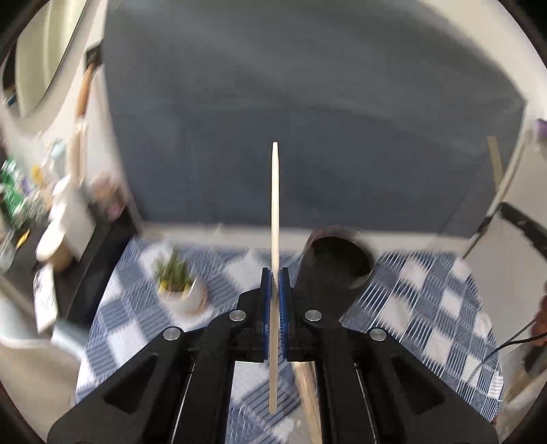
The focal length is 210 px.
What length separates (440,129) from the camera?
12.68 inches

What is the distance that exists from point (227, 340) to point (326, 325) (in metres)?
0.036

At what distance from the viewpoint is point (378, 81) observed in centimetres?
28.1

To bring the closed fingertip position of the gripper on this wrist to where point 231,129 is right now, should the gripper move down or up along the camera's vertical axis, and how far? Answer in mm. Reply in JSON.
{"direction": "up", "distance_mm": 205}

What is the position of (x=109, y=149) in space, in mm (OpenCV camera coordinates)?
(-386, -172, 363)

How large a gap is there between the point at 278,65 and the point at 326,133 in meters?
0.152

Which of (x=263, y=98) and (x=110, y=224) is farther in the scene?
(x=110, y=224)

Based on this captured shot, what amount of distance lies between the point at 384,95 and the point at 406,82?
6.0 centimetres

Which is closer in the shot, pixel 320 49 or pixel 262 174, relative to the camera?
pixel 320 49

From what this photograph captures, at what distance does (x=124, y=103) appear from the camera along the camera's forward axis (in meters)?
0.298

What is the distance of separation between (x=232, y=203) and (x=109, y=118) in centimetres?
36.0

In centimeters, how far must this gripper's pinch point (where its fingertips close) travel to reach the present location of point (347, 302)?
19.9

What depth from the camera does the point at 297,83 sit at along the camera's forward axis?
0.297 m

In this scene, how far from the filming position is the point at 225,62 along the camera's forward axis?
27.0 centimetres

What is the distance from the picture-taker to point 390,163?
0.389 meters

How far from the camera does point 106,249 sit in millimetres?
368

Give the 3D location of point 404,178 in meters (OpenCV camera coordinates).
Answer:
(0.305, -0.103, 0.412)

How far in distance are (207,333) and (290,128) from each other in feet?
1.178

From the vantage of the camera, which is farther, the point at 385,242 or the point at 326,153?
the point at 385,242

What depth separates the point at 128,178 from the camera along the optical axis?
418 millimetres

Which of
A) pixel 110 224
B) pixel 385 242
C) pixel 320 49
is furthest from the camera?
pixel 385 242

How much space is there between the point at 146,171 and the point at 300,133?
1.132 feet

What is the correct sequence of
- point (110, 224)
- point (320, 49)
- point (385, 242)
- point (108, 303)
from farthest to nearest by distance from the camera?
point (385, 242), point (110, 224), point (108, 303), point (320, 49)

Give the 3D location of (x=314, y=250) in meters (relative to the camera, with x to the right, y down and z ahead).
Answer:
(0.059, 0.040, 0.295)

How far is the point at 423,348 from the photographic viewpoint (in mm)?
294

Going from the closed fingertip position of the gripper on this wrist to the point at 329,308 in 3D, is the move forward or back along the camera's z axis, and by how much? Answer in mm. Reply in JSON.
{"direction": "forward", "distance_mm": 152}

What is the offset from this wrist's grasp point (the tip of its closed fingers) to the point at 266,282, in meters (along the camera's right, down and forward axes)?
(-0.003, -0.004, -0.027)
